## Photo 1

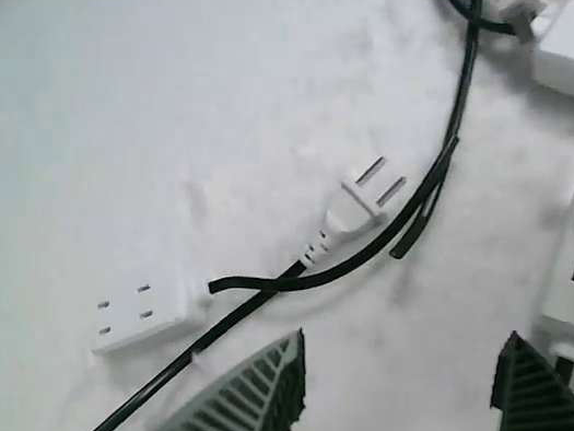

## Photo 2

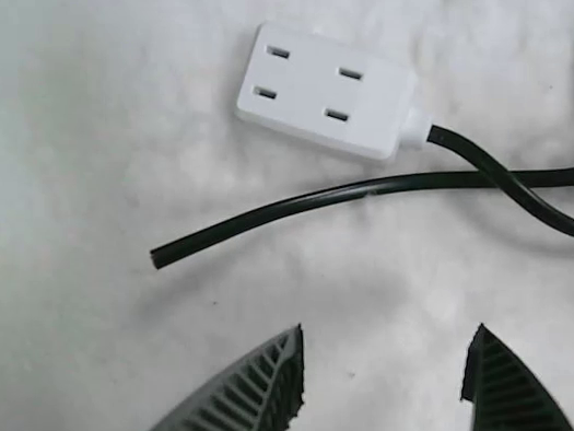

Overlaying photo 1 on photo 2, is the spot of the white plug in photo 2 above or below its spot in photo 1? Above.
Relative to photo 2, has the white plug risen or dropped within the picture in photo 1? Dropped.
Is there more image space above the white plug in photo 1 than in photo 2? Yes.
